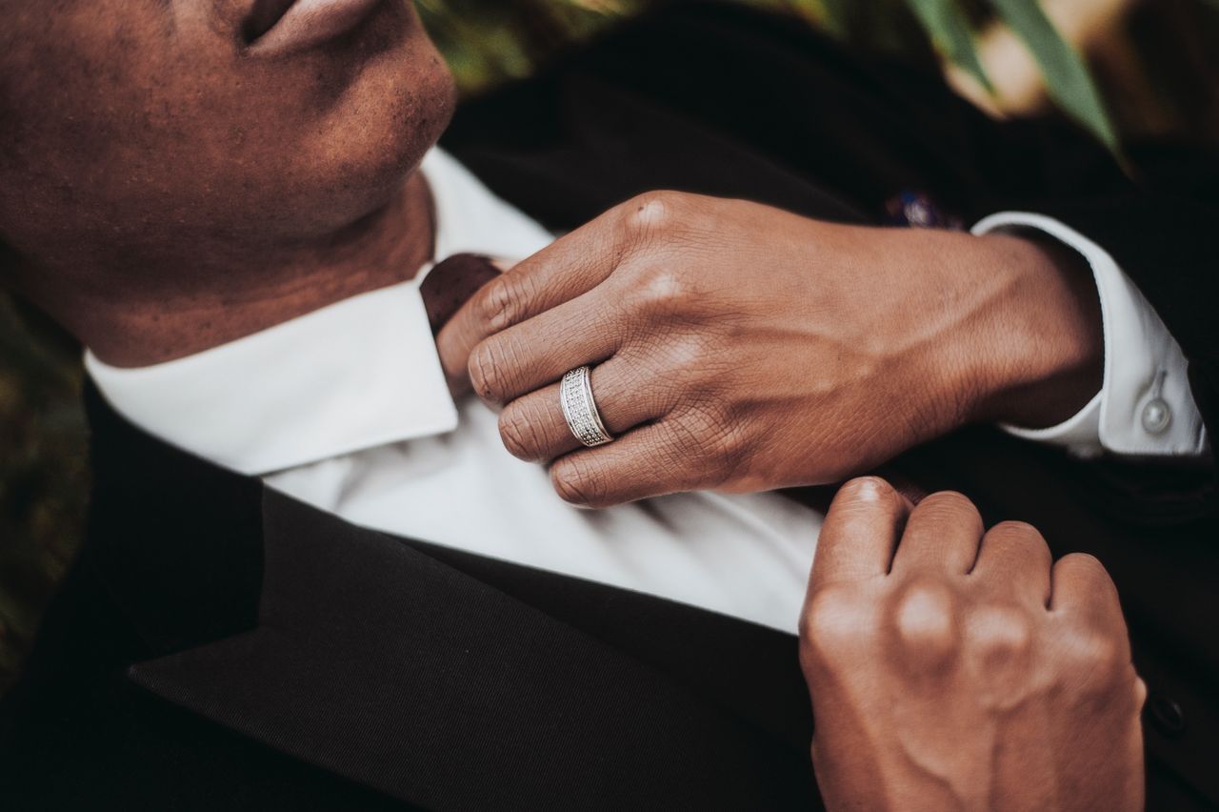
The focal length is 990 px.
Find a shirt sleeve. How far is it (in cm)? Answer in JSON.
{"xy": [1130, 366], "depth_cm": 28.8}
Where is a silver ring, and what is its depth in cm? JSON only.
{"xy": [582, 409], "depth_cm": 26.3}
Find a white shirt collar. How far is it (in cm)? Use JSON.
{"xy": [323, 361], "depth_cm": 30.0}
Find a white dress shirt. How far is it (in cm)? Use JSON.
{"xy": [452, 457], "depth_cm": 31.1}
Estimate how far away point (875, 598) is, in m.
0.244
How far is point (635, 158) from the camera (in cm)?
37.6
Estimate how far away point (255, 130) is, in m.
0.261
